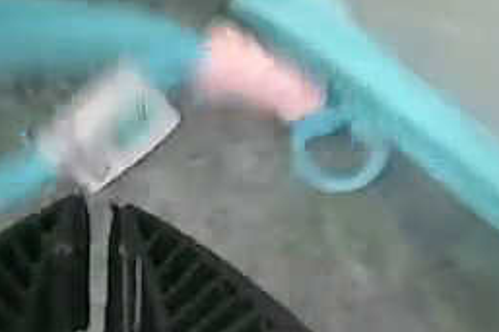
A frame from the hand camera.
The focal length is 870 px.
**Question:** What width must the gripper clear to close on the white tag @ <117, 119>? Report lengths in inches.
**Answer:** Looks like 1.2 inches.

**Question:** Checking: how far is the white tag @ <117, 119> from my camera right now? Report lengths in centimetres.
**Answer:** The white tag @ <117, 119> sits about 21.8 centimetres away.

